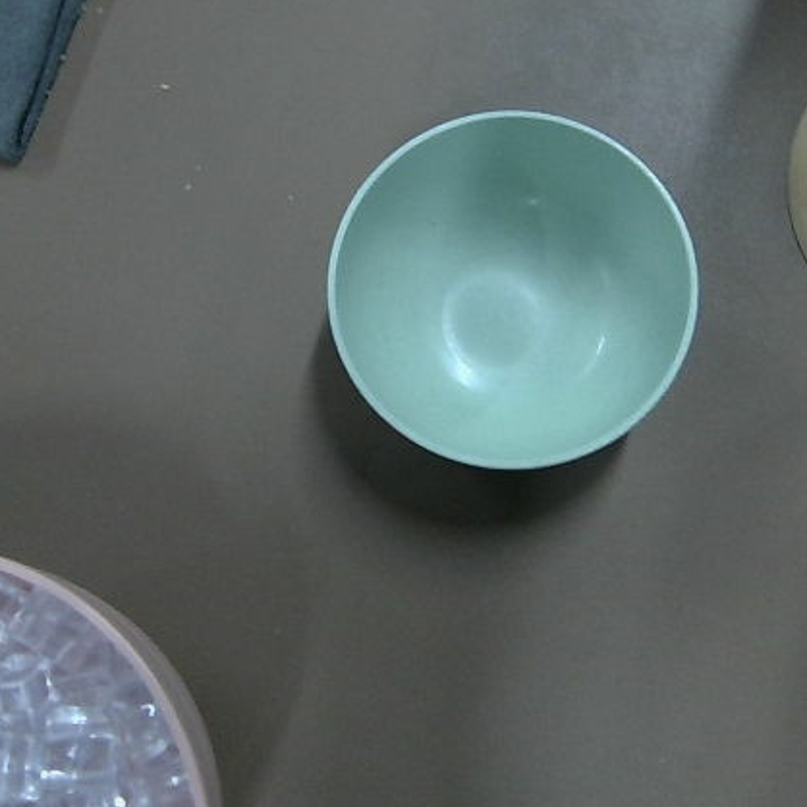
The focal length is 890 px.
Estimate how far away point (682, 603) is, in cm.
35.6
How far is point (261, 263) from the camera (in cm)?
38.8
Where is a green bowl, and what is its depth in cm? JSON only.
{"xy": [512, 284], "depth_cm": 37.3}
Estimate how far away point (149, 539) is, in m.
0.369
